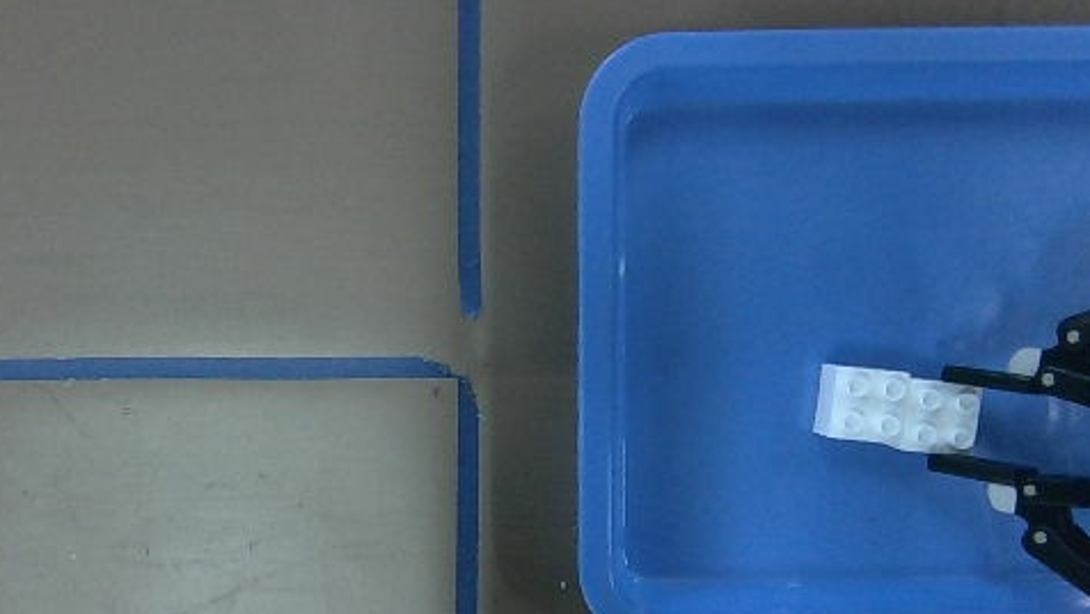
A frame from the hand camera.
width of the block at (901,411): 3.3 cm
the tray at (711,172) / the block at (901,411) distance: 13.4 cm
the block at (901,411) real-world length: 6.9 cm
